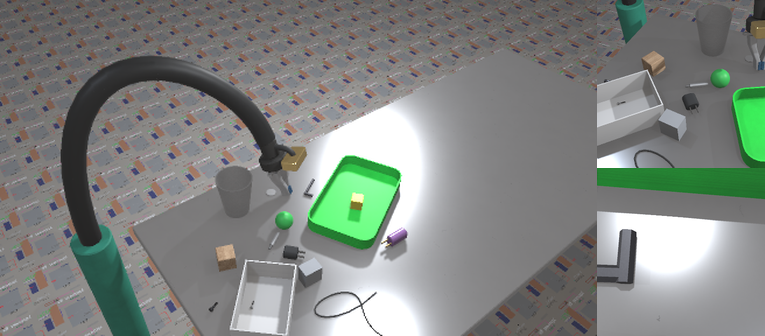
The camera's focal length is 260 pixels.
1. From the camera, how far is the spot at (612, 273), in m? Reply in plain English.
The depth of the spot at (612, 273) is 0.110 m.
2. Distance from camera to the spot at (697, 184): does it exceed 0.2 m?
No.
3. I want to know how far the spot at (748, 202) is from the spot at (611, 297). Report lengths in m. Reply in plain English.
Straight-line distance, the spot at (748, 202) to the spot at (611, 297): 0.078 m.
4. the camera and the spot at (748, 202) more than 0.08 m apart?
Yes.
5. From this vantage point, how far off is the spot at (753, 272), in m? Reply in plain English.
Along the camera's viewing axis, the spot at (753, 272) is 0.119 m out.
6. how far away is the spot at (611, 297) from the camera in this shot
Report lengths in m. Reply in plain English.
Relative to the camera, the spot at (611, 297) sits at a depth of 0.114 m.
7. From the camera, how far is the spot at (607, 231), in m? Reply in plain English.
Relative to the camera, the spot at (607, 231) sits at a depth of 0.121 m.
